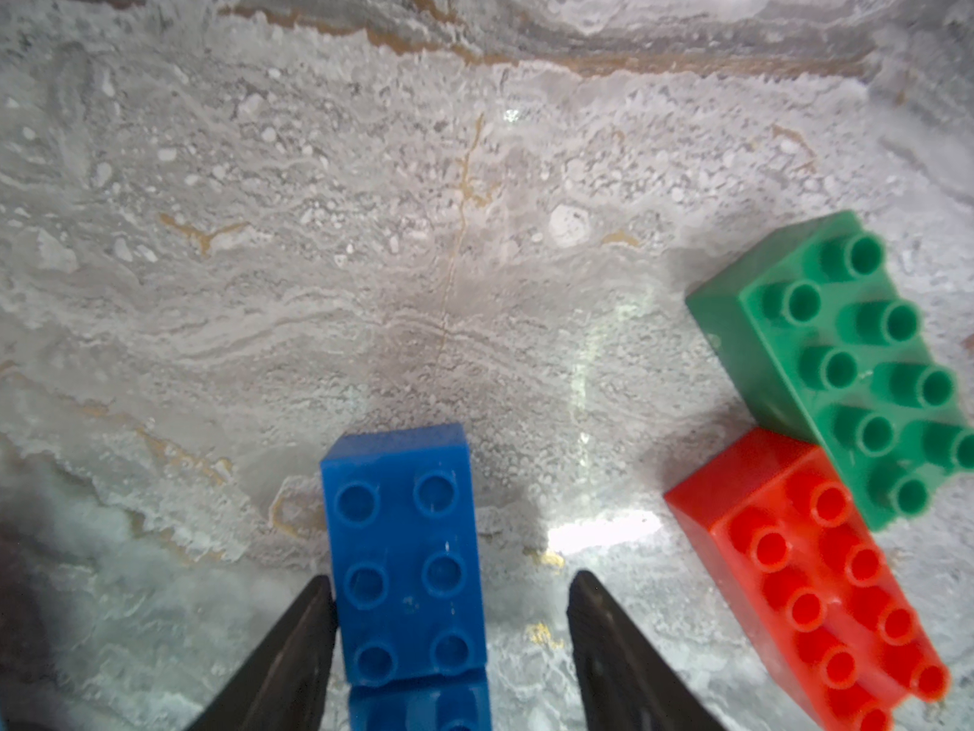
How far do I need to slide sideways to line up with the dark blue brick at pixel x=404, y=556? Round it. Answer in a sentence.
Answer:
In the left-right direction, the dark blue brick at pixel x=404, y=556 is displaced from the claw by 1 centimetre left.
